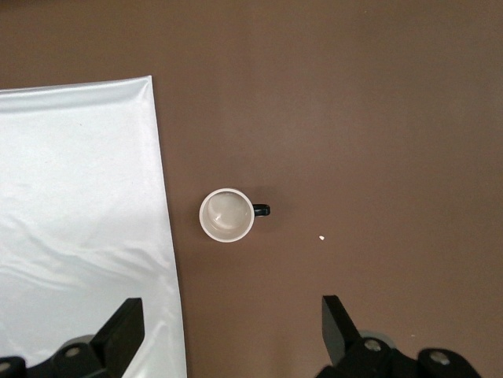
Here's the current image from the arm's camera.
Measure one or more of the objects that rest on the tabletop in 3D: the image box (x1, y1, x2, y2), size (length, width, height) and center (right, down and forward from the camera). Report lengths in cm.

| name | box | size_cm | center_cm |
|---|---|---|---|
| white mug | [199, 188, 270, 243] | [12.2, 8.8, 7.2] | [-3.2, 4.7, 57.7] |

